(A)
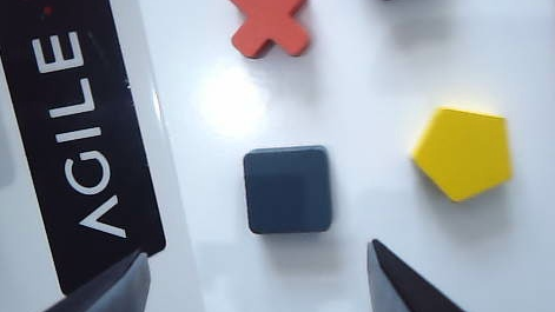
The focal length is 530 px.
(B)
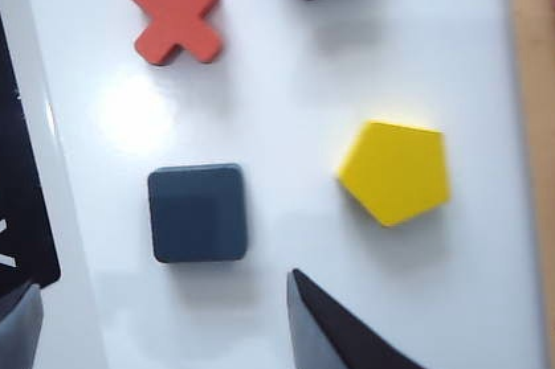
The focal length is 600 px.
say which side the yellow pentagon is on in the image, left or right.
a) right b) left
a)

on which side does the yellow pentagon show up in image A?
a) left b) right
b)

